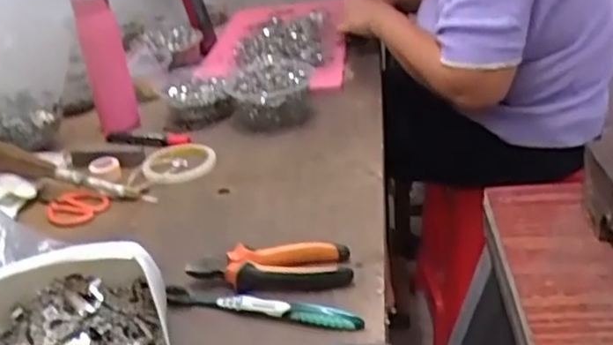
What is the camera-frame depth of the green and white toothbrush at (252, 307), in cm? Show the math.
Opposite edges: (166, 292), (364, 323)
Physical size parallel to the image plane ≈ 17.6 cm
Size in pixels = √((364 − 166)² + (323 − 292)²) = 200 px
Focal length ≈ 660 px
Depth = focal length × physical size / size in pixels = 660 × 17.6 / 200 = 58.1 cm
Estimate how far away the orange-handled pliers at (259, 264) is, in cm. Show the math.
Opposite edges: (185, 271), (353, 269)
Physical size parallel to the image plane ≈ 15.8 cm
Size in pixels = √((353 − 185)² + (271 − 269)²) = 168 px
Depth = focal length × physical size / size in pixels = 660 × 15.8 / 168 = 62.1 cm
